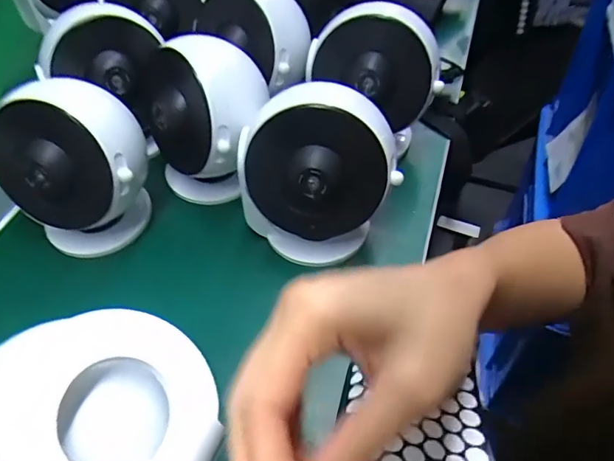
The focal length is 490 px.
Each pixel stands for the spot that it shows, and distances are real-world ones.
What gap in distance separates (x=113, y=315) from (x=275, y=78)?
266mm

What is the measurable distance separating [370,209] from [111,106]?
202mm

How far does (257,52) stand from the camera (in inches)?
16.52

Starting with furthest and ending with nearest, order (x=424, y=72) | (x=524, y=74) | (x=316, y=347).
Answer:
(x=524, y=74), (x=424, y=72), (x=316, y=347)

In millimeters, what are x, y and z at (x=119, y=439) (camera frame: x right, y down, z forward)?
(-76, 85, 195)

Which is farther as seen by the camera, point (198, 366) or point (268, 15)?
point (268, 15)

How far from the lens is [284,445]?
15.3 centimetres

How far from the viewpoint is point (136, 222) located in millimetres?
398

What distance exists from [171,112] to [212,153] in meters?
0.048

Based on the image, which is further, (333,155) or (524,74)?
(524,74)

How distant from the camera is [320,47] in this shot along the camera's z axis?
38.7 centimetres

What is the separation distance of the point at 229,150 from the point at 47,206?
0.138 m

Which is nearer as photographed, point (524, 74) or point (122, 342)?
point (122, 342)

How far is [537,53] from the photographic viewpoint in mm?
936

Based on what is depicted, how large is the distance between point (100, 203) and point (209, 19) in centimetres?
20.6

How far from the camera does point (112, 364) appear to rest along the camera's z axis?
20.1 centimetres

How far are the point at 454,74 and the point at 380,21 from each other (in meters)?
0.171

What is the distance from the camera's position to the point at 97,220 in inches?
13.97

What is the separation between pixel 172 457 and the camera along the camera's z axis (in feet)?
0.666

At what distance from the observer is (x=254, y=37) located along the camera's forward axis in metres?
0.415

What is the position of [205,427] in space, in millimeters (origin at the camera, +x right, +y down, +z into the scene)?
(-45, 87, 215)

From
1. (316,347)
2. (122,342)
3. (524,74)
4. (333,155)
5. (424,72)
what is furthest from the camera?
(524,74)

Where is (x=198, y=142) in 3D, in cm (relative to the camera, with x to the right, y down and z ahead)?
(-8.2, -6.7, 36.9)
